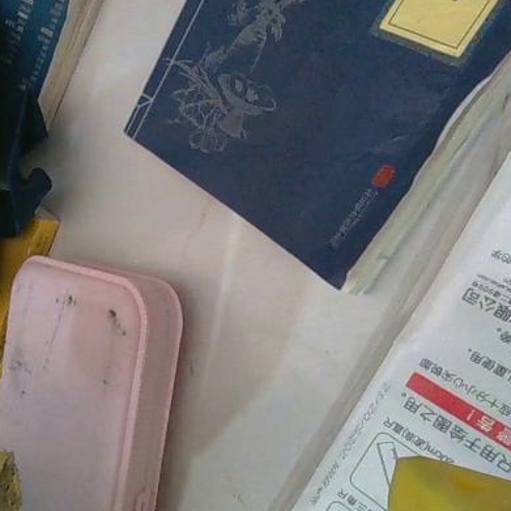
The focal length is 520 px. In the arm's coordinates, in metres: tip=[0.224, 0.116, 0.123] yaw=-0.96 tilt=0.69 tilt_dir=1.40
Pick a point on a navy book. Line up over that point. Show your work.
Navy book: at (299, 98)
Where the gripper would land: (353, 387)
Error right in the picture ≈ -0.017 m
Error up in the picture ≈ 0.105 m
Picture right, in the arm's axes = (cos(yaw), sin(yaw)) = (cos(-0.96), sin(-0.96)) = (0.574, -0.819)
Picture up, in the arm's axes = (-sin(yaw), cos(yaw)) = (0.819, 0.574)
Move = error right * picture right + error up * picture up = -0.017 * (0.574, -0.819) + 0.105 * (0.819, 0.574) = (0.076, 0.074) m
Goal = tip + move = (0.224, 0.116) + (0.076, 0.074) = (0.300, 0.190) m
Length of the move = sqrt(0.076^2 + 0.074^2) = 0.106 m
Lined up before the move (within 0.02 m)? 0.106 >= 0.02, so no
